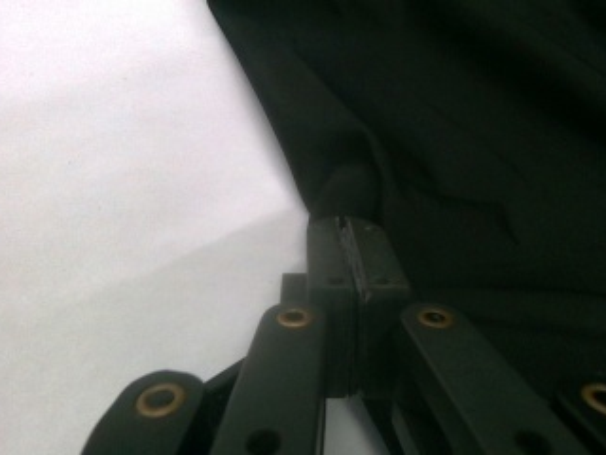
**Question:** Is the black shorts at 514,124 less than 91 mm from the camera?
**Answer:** nope

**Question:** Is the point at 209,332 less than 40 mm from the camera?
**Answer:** nope

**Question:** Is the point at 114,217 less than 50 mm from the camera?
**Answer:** nope

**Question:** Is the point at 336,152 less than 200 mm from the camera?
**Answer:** yep

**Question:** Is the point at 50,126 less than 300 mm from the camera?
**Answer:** yep

